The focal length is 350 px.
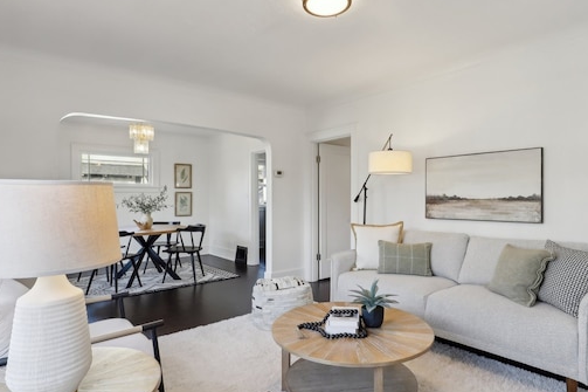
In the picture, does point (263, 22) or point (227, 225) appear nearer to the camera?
point (263, 22)

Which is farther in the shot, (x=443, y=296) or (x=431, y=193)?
(x=431, y=193)

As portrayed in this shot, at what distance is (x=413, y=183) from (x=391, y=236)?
2.40ft

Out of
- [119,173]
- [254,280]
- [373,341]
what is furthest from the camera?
[119,173]

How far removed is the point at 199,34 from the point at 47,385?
262cm

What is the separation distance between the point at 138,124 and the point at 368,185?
3650 millimetres

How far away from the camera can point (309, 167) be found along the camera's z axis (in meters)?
5.30

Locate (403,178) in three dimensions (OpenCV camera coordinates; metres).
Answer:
(1.28, -0.20, 4.05)

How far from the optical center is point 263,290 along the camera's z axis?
3.41m

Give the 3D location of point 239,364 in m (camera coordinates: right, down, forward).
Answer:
(-0.41, 1.25, 2.59)

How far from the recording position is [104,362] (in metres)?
1.39

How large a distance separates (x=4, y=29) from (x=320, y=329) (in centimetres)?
331

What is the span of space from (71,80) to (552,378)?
4.72 meters

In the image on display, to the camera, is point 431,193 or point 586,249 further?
point 431,193

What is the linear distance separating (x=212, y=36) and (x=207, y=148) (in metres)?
4.96

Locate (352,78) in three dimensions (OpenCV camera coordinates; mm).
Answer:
(663, -1322, 3947)

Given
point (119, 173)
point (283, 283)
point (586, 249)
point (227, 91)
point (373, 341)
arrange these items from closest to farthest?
point (373, 341), point (586, 249), point (283, 283), point (227, 91), point (119, 173)

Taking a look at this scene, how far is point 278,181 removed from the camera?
5126mm

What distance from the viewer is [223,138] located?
726 centimetres

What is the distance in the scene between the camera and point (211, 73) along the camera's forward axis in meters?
3.78

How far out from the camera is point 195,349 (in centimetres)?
285

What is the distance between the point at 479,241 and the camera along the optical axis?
10.3 ft

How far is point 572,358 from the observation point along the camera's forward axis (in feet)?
6.57
